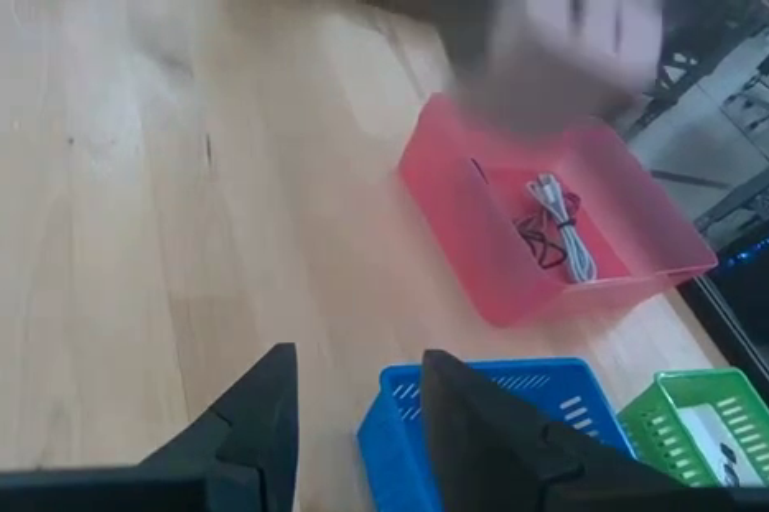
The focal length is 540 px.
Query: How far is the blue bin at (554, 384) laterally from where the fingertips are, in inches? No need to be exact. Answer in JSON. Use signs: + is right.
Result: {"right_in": 5}
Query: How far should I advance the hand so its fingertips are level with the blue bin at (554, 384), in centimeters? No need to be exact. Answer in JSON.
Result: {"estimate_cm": 19}
